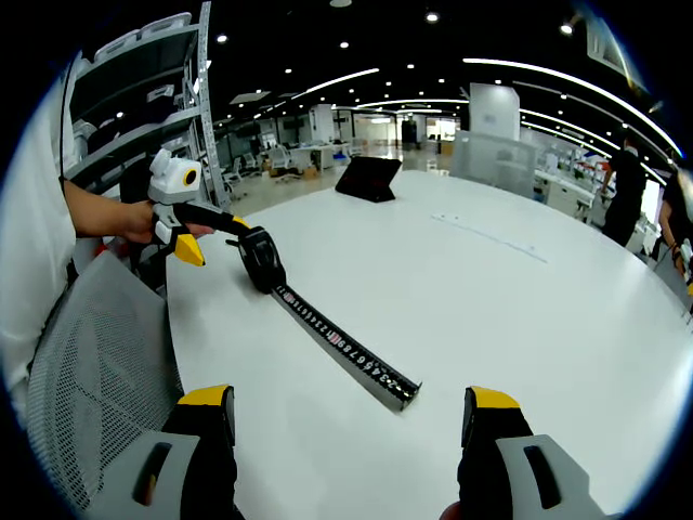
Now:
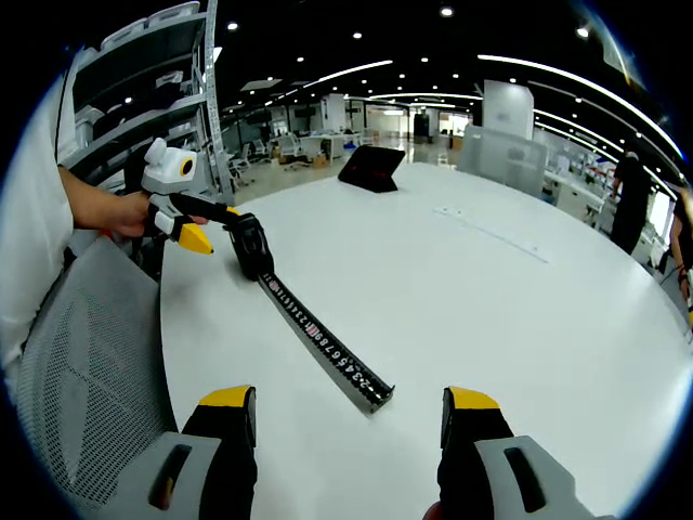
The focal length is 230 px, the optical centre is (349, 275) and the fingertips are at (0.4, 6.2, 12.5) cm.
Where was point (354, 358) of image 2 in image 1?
[379, 361]
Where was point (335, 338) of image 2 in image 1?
[358, 344]
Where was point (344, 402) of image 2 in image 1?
[373, 403]
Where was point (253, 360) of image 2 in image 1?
[271, 369]
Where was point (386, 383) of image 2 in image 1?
[413, 381]
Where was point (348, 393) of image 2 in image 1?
[376, 394]
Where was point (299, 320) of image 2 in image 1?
[319, 329]
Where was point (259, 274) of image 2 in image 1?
[272, 287]
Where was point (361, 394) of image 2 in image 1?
[390, 394]
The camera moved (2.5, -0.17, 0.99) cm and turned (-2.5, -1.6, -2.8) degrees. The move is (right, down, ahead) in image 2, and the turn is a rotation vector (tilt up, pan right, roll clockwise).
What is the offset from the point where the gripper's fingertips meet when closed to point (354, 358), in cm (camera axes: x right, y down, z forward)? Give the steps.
Match in image 1: (379, 361)
Lens distortion: small
Corrected for the turn = (379, 361) rotated by (2.5, 1.6, 2.8) degrees = (381, 352)
Parallax in x = 381 - 354 = 27 px
Pixels from centre = 381 - 349 = 32 px
Depth = (focal length · move right - pixels from centre · move ahead) / parallax = (230 · 2.5 - 32 · 0.99) / 27 = (575 - 31.68) / 27 = 543.32 / 27 = 20.1 cm
Right of the camera ≈ 0.5 cm
Down from the camera ≈ 7.6 cm
From the fingertips = (right, down, depth) - fingertips = (0.5, 7.6, 20.1) - (0.4, 6.2, 12.5) = (0.1, 1.4, 7.6) cm
Is that point where the fingertips would close? no
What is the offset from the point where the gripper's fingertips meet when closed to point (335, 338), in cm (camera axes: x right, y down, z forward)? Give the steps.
Match in image 1: (358, 344)
Lens distortion: small
Corrected for the turn = (358, 344) rotated by (2.5, 1.6, 2.8) degrees = (361, 334)
Parallax in x = 361 - 335 = 26 px
Pixels from centre = 361 - 349 = 12 px
Depth = (focal length · move right - pixels from centre · move ahead) / parallax = (230 · 2.5 - 12 · 0.99) / 26 = (575 - 11.88) / 26 = 563.12 / 26 = 21.7 cm
Right of the camera ≈ -1.4 cm
Down from the camera ≈ 6.1 cm
From the fingertips = (right, down, depth) - fingertips = (-1.4, 6.1, 21.7) - (0.4, 6.2, 12.5) = (-1.8, -0.1, 9.2) cm
Is that point where the fingertips would close? no
